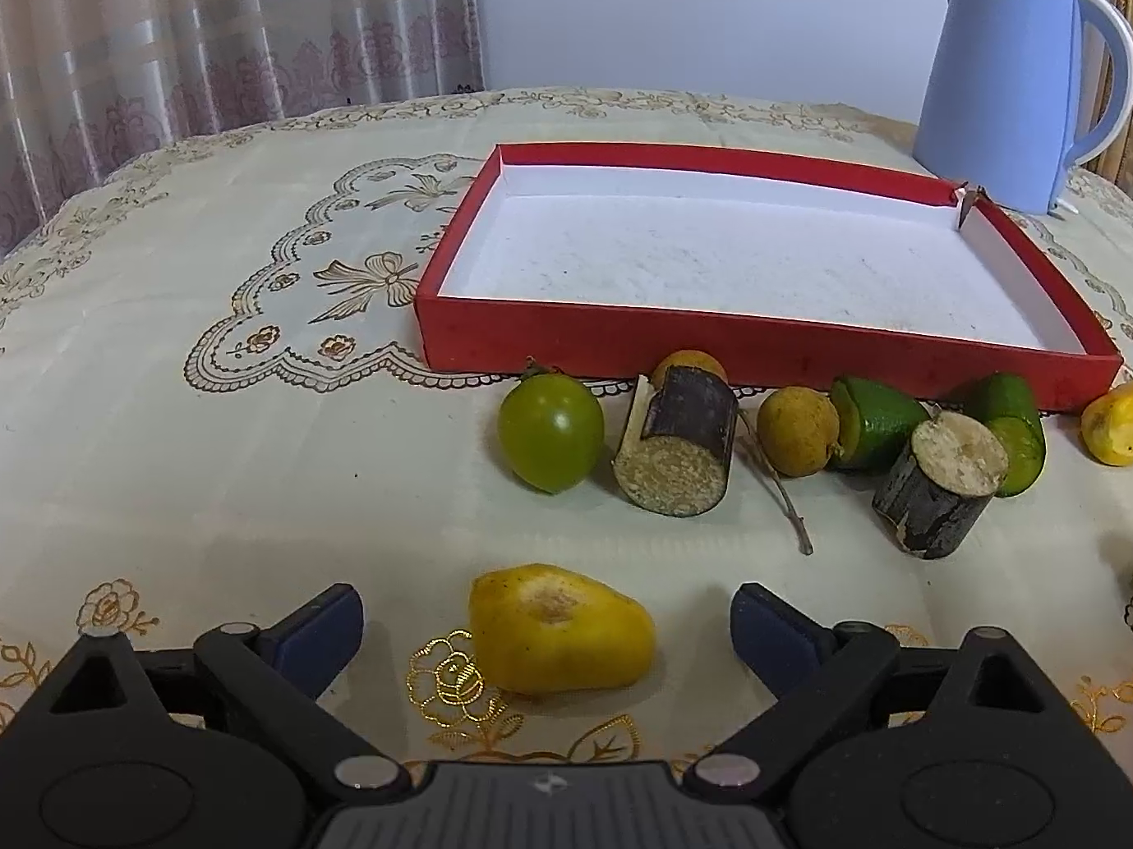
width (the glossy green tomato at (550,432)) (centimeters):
3.4
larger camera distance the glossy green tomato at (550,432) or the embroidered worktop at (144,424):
embroidered worktop
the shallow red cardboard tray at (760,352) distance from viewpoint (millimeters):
209
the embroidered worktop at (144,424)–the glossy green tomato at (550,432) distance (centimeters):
18.2
